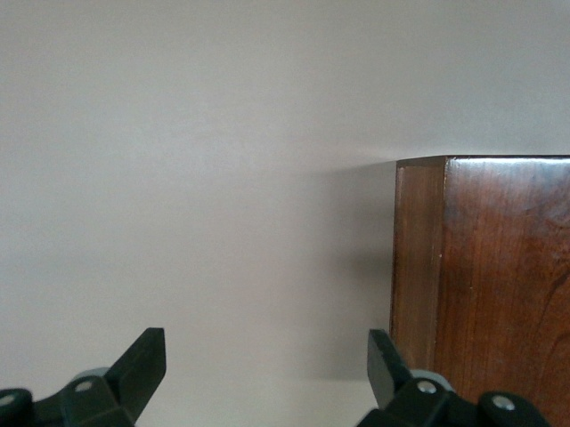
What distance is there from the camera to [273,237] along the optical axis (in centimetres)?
61.1

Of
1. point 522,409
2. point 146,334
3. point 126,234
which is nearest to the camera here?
point 522,409

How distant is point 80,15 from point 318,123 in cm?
44.0

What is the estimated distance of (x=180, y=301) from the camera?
63.4cm

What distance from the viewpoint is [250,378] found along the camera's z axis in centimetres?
64.8

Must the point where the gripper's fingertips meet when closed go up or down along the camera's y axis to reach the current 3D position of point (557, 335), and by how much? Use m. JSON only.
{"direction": "down", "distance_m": 0.075}

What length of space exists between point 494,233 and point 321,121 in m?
0.319

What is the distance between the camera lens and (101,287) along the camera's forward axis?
2.093 ft

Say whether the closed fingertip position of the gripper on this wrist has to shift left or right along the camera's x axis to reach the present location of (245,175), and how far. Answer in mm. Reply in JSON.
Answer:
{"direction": "left", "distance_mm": 63}

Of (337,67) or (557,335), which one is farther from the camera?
(337,67)

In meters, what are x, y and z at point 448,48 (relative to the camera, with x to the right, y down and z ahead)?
(0.261, -0.275, 0.557)

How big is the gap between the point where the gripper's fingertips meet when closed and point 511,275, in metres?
0.348

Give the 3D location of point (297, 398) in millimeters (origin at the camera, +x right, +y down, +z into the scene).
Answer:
(17, 342, 649)

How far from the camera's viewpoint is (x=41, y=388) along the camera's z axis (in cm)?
66.9

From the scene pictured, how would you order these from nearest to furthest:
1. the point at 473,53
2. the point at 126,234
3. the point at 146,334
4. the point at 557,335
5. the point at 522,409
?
the point at 522,409 < the point at 146,334 < the point at 557,335 < the point at 473,53 < the point at 126,234

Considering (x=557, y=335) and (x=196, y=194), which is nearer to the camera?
(x=557, y=335)

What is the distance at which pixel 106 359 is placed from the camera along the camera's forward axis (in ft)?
2.154

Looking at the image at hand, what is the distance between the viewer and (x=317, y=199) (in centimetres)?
59.9

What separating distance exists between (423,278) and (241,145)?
35.7 centimetres

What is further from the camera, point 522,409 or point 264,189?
point 264,189

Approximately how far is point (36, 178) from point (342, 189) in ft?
1.799

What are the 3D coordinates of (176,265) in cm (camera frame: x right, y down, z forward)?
(-20.1, 8.8, 62.6)

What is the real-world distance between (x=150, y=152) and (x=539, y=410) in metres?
0.668

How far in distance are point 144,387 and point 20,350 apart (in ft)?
2.379

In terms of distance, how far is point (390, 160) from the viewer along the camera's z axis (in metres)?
0.584

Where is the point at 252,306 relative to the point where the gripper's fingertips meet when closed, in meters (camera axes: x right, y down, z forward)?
(-0.054, 0.100, 0.465)

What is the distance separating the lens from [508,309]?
0.395 meters
